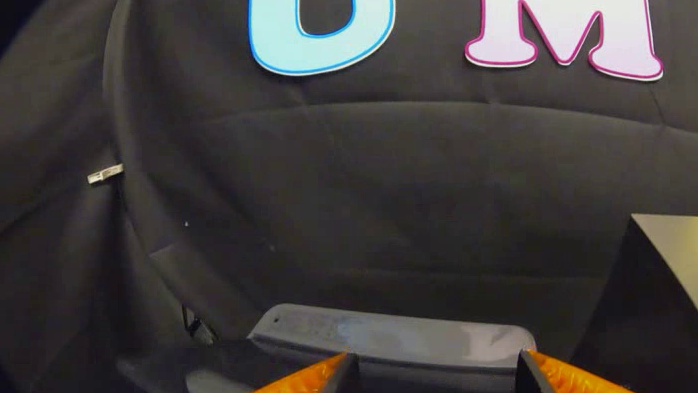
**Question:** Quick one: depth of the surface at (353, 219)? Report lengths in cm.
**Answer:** roughly 61.8 cm

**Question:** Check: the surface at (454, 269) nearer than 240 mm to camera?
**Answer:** no

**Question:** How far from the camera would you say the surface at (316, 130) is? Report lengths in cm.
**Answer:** roughly 57.1 cm

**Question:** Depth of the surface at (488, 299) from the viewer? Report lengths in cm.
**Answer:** roughly 59.4 cm

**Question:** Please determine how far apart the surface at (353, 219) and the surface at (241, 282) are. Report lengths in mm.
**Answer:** roughly 419 mm

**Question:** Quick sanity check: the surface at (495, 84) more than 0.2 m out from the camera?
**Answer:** yes

